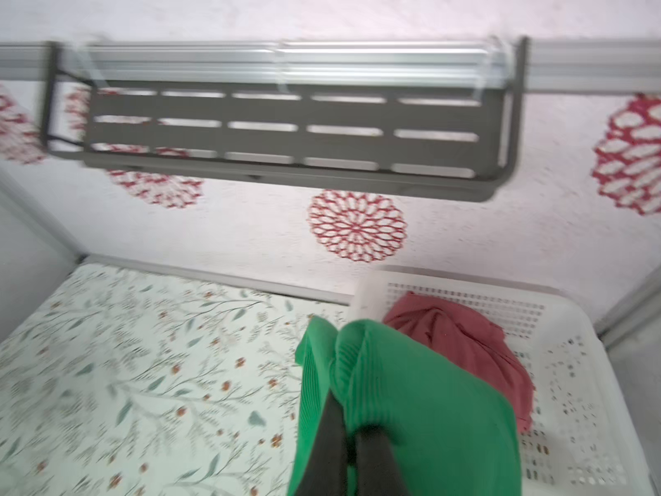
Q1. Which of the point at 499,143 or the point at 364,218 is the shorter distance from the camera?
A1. the point at 499,143

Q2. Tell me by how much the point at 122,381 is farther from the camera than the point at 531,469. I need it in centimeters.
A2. roughly 16.8 cm

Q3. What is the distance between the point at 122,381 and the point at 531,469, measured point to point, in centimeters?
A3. roughly 66.8 cm

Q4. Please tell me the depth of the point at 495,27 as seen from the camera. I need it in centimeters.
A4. roughly 22.9 cm

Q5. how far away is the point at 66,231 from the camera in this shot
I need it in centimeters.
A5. roughly 72.9 cm

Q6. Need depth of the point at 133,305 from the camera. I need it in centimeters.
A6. roughly 63.6 cm

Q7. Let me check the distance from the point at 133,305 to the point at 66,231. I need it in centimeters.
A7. roughly 28.3 cm

